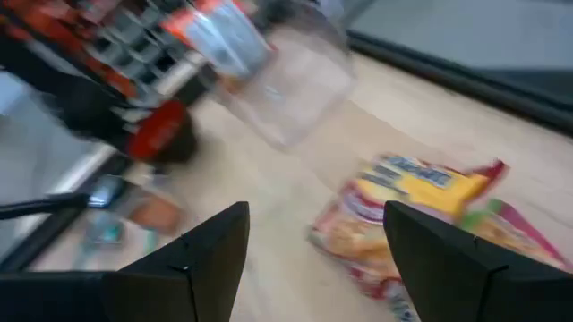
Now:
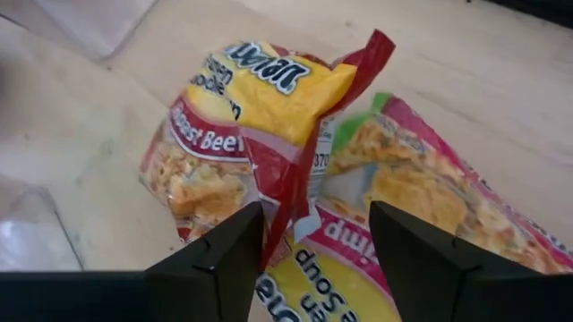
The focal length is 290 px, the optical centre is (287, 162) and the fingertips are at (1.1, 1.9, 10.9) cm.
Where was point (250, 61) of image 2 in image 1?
[411, 169]
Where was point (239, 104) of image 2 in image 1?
[409, 192]
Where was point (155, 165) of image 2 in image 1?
[334, 226]
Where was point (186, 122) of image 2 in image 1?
[359, 202]
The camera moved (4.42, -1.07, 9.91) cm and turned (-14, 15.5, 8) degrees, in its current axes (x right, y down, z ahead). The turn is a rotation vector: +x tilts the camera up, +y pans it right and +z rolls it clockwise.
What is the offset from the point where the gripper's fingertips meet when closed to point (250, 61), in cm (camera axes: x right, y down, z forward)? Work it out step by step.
In image 1: (411, 169)
Lens distortion: small
With the camera's turn undone = (411, 169) rotated by (14, -15.5, -8) degrees = (323, 88)
Shift in x = 323 - 250 = 73 px
Pixels from centre = 323 - 287 = 36 px
Depth = (focal length * move right - pixels from centre * move ahead) / shift = (290 * 4.42 - 36 * 9.91) / 73 = (1281.8 - 356.76) / 73 = 925.04 / 73 = 12.7 cm
Right of the camera = (x - centre x) * depth / focal length = (250 - 287) * 12.7 / 290 = -1.6 cm
Down from the camera = (y - centre y) * depth / focal length = (61 - 162) * 12.7 / 290 = -4.4 cm
From the fingertips = (right, down, depth) - fingertips = (-1.6, -4.4, 12.7) - (1.1, 1.9, 10.9) = (-2.7, -6.3, 1.8) cm
Between the fingers? no
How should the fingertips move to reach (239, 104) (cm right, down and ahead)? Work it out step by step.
In image 1: (409, 192)
Lens distortion: small
With the camera's turn undone = (409, 192) rotated by (14, -15.5, -8) degrees = (323, 110)
Shift in x = 323 - 239 = 84 px
Pixels from centre = 323 - 287 = 36 px
Depth = (focal length * move right - pixels from centre * move ahead) / shift = (290 * 4.42 - 36 * 9.91) / 84 = (1281.8 - 356.76) / 84 = 925.04 / 84 = 11.0 cm
Right of the camera = (x - centre x) * depth / focal length = (239 - 287) * 11.0 / 290 = -1.8 cm
Down from the camera = (y - centre y) * depth / focal length = (104 - 162) * 11.0 / 290 = -2.2 cm
From the fingertips = (right, down, depth) - fingertips = (-1.8, -2.2, 11.0) - (1.1, 1.9, 10.9) = (-2.9, -4.1, 0.1) cm
Between the fingers? no
